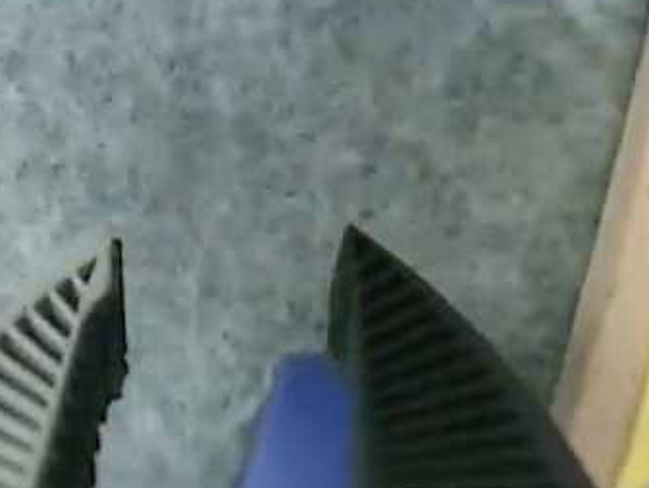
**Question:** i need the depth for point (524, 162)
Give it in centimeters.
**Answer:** ~16.1 centimeters

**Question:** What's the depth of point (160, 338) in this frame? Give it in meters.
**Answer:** ~0.153 meters

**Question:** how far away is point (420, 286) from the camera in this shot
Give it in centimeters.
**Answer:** ~11.8 centimeters

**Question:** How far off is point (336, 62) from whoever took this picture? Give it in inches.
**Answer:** ~6.1 inches

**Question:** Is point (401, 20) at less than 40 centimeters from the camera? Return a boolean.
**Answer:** true

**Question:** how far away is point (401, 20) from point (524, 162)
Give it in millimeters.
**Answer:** ~34 millimeters

